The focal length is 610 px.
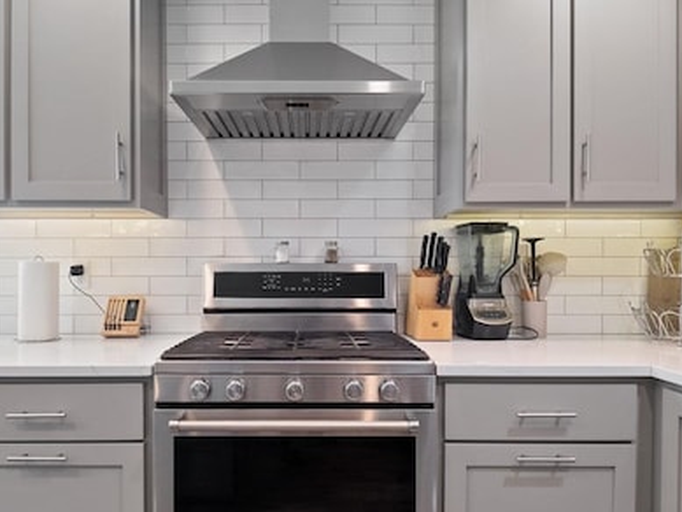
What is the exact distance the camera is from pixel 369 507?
5.65ft

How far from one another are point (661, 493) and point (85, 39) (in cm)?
232

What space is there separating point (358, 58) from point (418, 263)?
0.84m

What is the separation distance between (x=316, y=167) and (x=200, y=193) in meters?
0.49

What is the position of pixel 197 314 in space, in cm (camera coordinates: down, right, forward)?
(24, -60, 247)

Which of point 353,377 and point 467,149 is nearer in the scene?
point 353,377

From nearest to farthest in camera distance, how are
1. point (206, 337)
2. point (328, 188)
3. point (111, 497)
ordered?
point (111, 497) → point (206, 337) → point (328, 188)

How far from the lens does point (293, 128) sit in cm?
241

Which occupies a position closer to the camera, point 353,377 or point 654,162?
point 353,377

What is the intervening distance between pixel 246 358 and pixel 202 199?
3.20 ft

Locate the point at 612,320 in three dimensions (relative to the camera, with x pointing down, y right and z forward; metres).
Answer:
(0.26, 1.10, 2.56)

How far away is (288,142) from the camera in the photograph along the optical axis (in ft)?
8.22

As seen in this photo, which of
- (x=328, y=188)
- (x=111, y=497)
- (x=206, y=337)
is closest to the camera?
(x=111, y=497)

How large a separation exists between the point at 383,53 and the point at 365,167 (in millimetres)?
466

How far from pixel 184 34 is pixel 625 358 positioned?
202 cm

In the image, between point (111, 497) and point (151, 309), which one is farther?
point (151, 309)

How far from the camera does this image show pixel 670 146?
2216 millimetres

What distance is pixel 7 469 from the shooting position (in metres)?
1.68

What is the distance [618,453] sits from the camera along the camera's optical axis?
1809mm

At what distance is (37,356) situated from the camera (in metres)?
1.84

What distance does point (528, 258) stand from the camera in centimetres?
252

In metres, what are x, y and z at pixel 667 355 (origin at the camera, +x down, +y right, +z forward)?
(0.32, 1.03, 2.00)

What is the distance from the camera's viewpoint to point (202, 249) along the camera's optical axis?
248 cm
